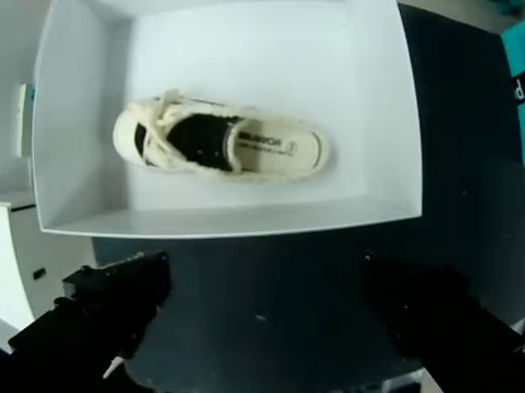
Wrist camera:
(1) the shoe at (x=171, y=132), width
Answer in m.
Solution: 0.074 m
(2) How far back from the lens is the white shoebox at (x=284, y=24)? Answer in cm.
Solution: 34.0 cm
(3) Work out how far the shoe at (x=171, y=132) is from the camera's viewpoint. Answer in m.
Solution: 0.276 m
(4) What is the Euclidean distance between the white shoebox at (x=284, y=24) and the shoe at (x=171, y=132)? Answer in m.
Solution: 0.216 m
